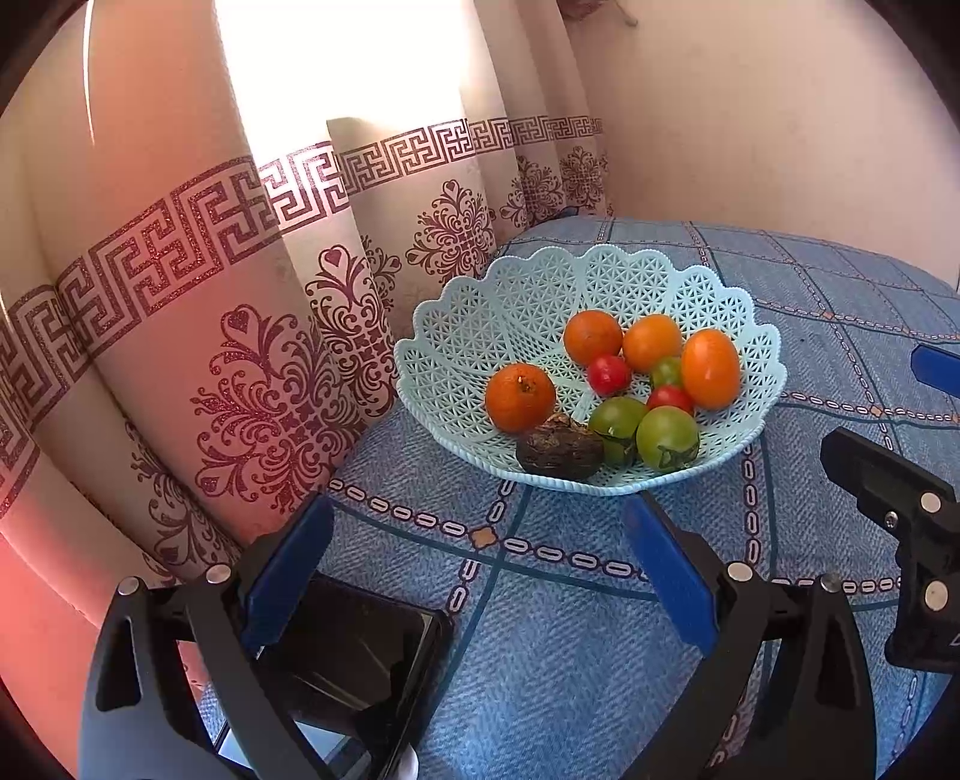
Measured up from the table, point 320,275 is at 3.8 inches.
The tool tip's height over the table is 1.8 inches.
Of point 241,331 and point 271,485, point 271,485 is lower.
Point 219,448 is 2.2 inches above the table.
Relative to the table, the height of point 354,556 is 0.0 inches.
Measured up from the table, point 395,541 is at 0.0 inches.
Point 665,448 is 1.6 inches above the table.
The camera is 6.0 inches above the table.
